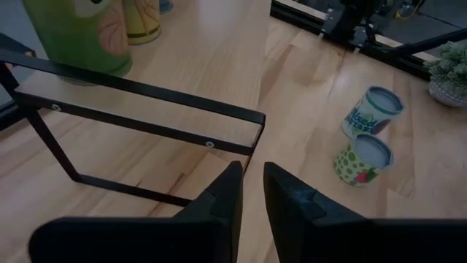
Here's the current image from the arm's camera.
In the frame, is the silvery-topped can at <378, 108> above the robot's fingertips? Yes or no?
Yes
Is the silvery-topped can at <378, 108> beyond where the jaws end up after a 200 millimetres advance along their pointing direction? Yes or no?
Yes
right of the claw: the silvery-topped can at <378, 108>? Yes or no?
Yes
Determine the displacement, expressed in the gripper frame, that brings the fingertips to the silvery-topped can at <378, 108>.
221 millimetres to the right, then 36 millimetres down, then 274 millimetres forward
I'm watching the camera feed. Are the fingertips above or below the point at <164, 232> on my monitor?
Above
